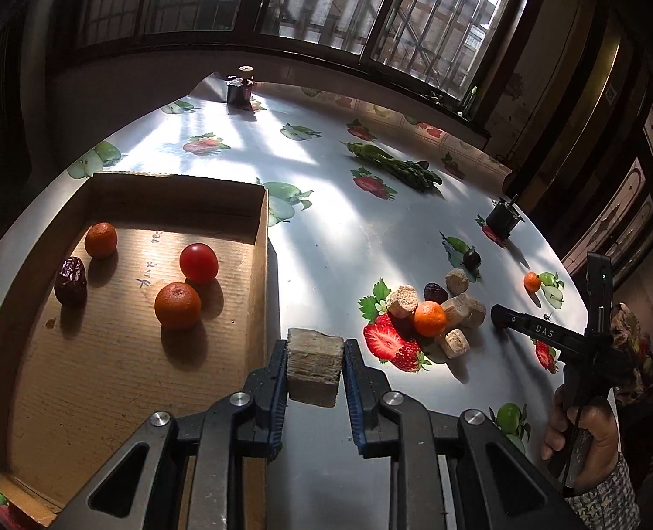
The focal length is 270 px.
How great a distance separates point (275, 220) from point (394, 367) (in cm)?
18.2

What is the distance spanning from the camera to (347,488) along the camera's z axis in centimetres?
12.5

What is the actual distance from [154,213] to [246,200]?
0.096 m

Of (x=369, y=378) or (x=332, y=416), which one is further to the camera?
(x=332, y=416)

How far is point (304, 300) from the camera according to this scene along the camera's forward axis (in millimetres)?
216

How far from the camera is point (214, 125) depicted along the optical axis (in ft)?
1.323

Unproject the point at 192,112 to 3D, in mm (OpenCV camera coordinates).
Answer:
(-264, -311, 425)

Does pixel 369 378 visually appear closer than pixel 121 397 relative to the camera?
Yes

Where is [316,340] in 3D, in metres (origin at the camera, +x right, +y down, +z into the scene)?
(-0.004, 0.031, 0.109)

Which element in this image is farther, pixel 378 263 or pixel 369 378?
pixel 378 263

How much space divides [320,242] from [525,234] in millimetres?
531

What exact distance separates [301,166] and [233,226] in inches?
6.73

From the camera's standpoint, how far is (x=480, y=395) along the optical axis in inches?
7.90

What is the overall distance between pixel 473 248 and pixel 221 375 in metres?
0.383

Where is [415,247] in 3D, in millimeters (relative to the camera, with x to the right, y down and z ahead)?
(108, -22, 316)

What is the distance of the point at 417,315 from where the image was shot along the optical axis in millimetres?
219

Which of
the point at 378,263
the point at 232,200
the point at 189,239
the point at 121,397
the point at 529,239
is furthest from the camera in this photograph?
the point at 529,239

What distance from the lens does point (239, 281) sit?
0.206m

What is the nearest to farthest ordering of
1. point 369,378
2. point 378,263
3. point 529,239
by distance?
point 369,378, point 378,263, point 529,239

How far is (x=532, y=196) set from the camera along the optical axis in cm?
108.5

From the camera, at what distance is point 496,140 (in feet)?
3.803

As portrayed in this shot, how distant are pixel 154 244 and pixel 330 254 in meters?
0.167

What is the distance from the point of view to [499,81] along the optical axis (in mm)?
916
